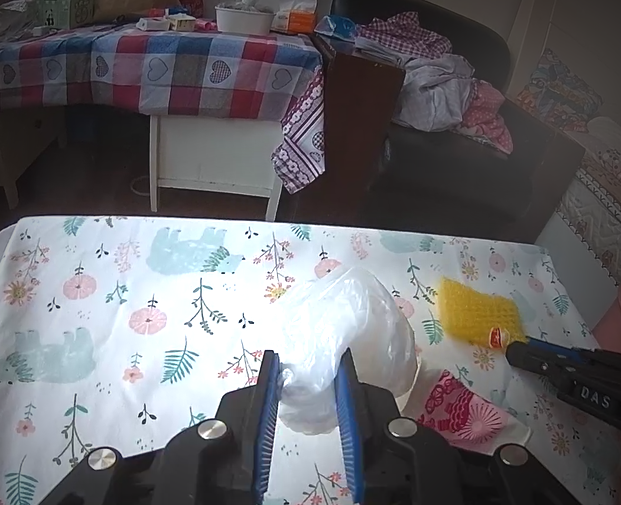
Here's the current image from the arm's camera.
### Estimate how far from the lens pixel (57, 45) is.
622 millimeters

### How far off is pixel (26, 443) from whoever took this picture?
122 millimeters

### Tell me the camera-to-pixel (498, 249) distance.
341 millimeters

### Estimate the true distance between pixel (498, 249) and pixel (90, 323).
363 millimeters

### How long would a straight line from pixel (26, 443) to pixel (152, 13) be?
1142 millimeters

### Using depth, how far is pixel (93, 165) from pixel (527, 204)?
1530 millimeters

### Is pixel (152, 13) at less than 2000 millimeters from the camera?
yes

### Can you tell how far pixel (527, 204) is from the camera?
1046 millimeters

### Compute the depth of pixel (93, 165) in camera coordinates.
1150 millimeters

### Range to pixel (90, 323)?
188 millimeters

